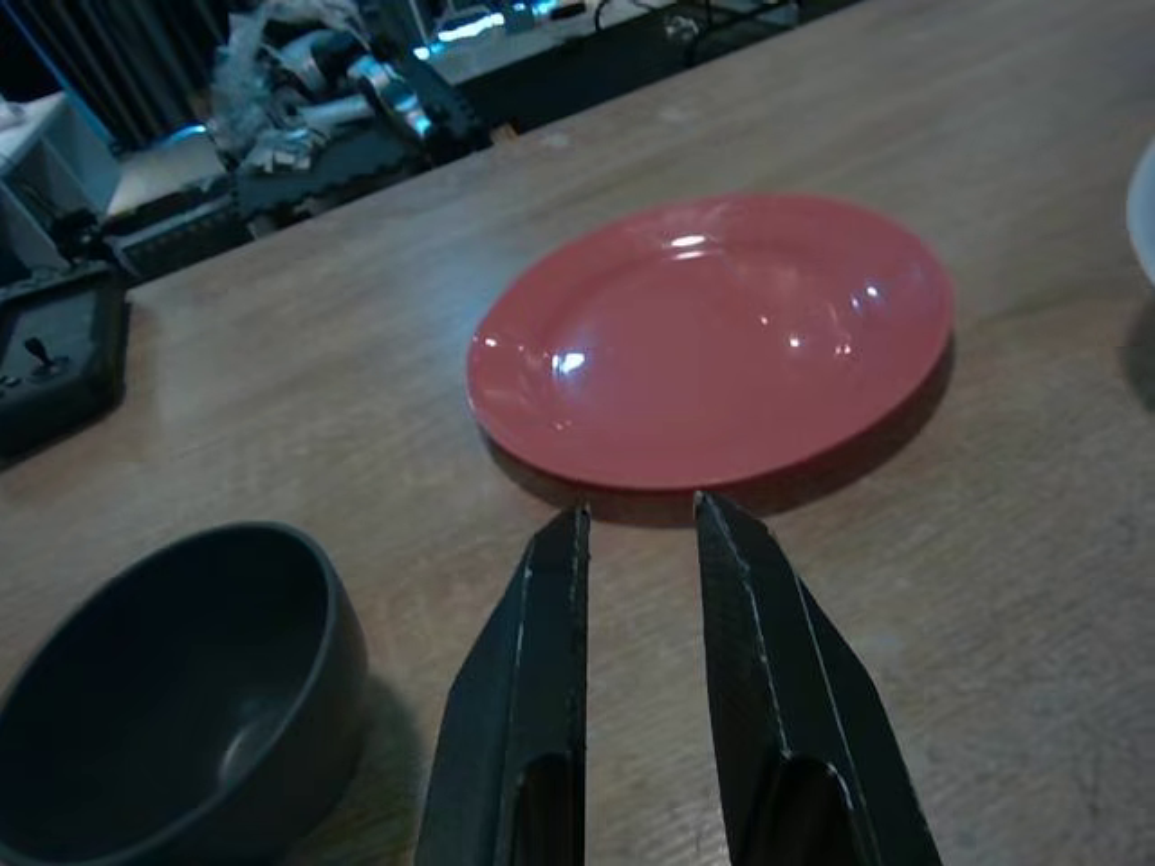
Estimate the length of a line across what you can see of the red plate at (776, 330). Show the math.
Actual size ≈ 20.9 cm
Edges: (469, 386), (952, 298)
Size in the image = √((952 - 469)² + (386 - 298)²) = 491 px
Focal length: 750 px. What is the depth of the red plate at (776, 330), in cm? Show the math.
Distance = focal length · actual size / size in the image = 750 · 20.9 / 491 = 31.9 cm
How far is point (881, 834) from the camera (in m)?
0.061
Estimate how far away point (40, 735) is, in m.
0.200
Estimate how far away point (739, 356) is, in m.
0.333
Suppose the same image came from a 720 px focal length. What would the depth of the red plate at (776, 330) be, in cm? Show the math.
Distance = focal length · actual size / size in the image = 720 · 20.9 / 491 = 30.6 cm
